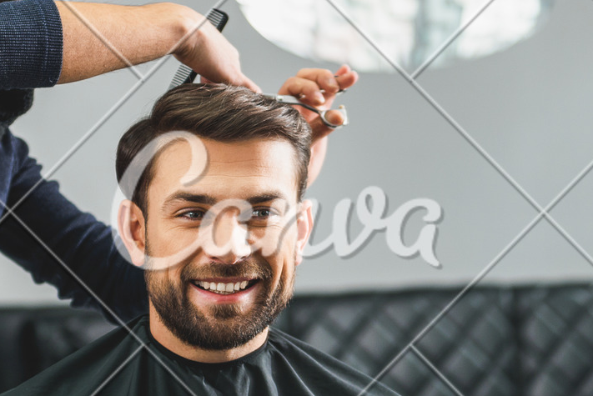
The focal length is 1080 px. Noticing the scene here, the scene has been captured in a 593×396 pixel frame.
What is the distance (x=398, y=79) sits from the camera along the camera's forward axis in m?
3.44

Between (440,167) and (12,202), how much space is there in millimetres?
2375

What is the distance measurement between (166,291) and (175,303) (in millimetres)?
19

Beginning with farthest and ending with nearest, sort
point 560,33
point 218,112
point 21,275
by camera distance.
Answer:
point 560,33 → point 21,275 → point 218,112

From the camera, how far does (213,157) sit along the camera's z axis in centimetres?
123

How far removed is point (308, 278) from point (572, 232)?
0.97 meters

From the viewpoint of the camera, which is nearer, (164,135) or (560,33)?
(164,135)

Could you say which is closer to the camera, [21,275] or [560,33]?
[21,275]

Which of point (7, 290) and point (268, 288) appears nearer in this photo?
point (268, 288)

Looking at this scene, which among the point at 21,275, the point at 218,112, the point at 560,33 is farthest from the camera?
the point at 560,33

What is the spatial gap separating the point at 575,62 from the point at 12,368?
83.6 inches

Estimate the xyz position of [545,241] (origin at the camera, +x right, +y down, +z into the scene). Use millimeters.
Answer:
(874, 153, 3804)

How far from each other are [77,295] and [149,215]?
0.24m

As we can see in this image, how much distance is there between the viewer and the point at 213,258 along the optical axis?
48.8 inches

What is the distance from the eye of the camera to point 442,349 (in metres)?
3.38

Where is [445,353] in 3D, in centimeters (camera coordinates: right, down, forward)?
(47, 49, 339)

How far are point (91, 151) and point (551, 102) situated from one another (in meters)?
1.84

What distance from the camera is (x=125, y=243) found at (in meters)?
1.32

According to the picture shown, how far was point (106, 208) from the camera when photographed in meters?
2.18

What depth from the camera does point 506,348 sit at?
3478 mm

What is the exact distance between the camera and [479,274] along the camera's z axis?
3614mm

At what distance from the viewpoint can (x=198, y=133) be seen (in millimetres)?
1230

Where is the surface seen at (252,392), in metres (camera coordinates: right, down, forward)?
(-0.06, 0.25, 1.37)
